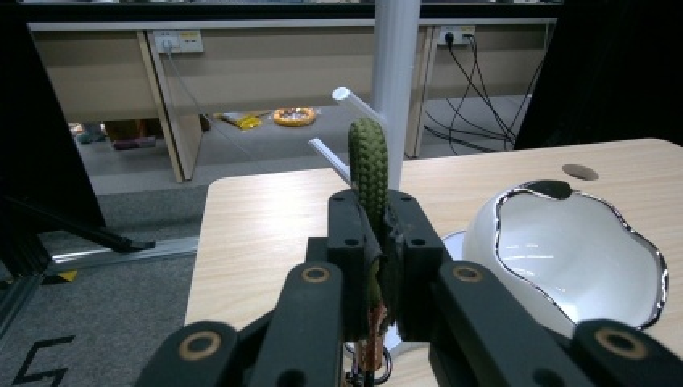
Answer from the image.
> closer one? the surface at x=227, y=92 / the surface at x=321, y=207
surface at x=321, y=207
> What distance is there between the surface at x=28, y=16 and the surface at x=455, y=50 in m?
1.53
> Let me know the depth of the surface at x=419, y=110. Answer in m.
1.75
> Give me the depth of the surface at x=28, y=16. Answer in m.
0.83
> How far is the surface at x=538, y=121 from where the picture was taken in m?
1.43
